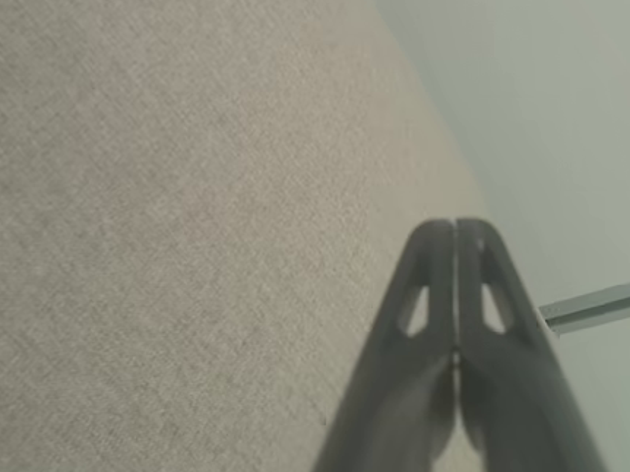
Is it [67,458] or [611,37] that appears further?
[611,37]

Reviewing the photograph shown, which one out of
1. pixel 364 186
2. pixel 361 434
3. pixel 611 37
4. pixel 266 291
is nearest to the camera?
pixel 361 434

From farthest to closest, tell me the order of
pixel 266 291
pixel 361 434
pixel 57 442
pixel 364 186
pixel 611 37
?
pixel 611 37 → pixel 364 186 → pixel 266 291 → pixel 57 442 → pixel 361 434

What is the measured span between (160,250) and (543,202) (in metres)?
0.746

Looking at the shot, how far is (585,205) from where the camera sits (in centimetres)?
87.7

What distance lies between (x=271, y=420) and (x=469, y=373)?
180 millimetres

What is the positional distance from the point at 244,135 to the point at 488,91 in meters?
0.604

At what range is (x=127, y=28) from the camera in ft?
0.798

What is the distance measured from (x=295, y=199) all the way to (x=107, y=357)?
109 mm

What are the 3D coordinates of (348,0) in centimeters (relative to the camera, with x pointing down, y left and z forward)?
(-13.8, -2.0, 41.5)

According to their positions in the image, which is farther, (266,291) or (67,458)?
(266,291)

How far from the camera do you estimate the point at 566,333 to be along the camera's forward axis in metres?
1.015

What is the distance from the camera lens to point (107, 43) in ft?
0.768

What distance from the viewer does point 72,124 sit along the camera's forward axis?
21.6cm

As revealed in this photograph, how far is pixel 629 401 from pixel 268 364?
0.971m

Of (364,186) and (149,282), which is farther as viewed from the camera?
(364,186)

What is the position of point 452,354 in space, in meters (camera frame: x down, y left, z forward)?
(0.013, -0.015, 0.080)

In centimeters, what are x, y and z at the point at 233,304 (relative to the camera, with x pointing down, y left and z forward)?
(2.2, 2.6, 24.9)

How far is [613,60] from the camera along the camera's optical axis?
75.4cm

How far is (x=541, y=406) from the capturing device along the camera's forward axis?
7.0 cm

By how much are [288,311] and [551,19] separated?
610 millimetres

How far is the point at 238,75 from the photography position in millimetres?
287

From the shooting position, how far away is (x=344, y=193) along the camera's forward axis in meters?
0.329
